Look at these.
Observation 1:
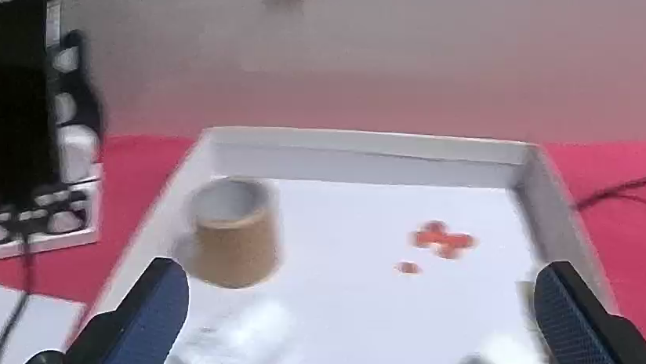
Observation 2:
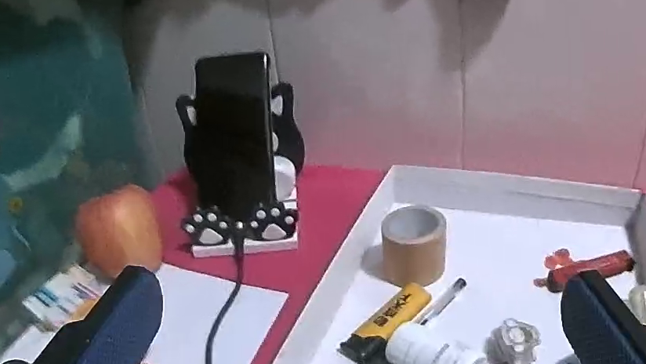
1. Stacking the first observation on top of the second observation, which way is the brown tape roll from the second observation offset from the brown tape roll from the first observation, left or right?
right
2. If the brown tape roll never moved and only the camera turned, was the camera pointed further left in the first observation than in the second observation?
no
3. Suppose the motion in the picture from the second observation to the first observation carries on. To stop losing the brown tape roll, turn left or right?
left
